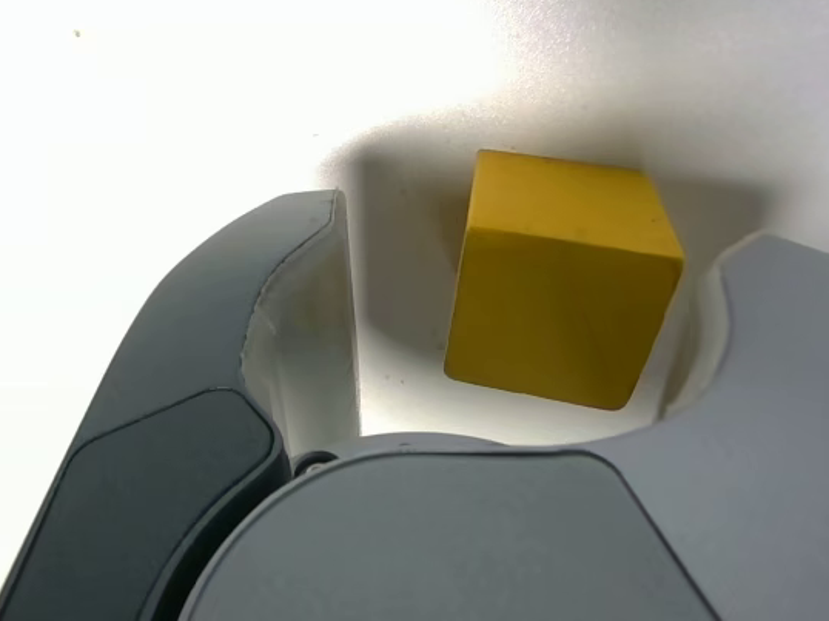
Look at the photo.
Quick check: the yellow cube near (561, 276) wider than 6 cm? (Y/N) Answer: N
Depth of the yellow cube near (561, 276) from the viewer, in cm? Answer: 11.4 cm
